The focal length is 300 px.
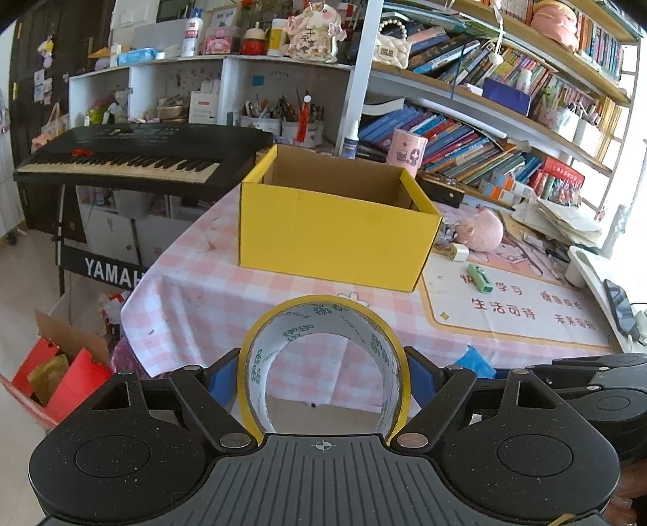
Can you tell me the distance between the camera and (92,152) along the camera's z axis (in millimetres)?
657

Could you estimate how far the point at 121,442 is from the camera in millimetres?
50

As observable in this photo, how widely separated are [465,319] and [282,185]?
0.371 m

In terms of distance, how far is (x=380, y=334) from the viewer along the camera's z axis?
5.34 inches

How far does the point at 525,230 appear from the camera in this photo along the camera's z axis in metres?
0.730

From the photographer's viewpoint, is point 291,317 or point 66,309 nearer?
point 291,317

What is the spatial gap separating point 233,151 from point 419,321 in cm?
60.8

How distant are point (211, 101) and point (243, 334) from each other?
82.8 cm

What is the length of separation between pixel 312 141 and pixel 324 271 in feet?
2.316

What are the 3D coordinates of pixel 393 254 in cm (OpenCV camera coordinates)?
(8.5, -3.0, 36.9)

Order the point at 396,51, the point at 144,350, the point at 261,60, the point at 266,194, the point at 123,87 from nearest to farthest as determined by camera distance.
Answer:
the point at 266,194 < the point at 144,350 < the point at 396,51 < the point at 261,60 < the point at 123,87

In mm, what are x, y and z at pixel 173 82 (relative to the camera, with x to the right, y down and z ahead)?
(-628, -809, 936)

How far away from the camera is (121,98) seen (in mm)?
822

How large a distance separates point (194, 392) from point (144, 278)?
0.340m

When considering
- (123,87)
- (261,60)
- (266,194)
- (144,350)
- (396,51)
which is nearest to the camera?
(266,194)

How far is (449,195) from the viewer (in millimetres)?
746

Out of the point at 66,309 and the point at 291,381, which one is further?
the point at 66,309

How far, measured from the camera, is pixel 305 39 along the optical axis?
608 millimetres

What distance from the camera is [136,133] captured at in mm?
737

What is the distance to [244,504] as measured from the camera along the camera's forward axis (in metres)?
0.041

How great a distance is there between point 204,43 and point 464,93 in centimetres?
81.2

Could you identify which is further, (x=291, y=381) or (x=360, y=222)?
(x=291, y=381)

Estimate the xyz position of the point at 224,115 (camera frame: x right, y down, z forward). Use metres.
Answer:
(-0.329, -0.532, 0.840)
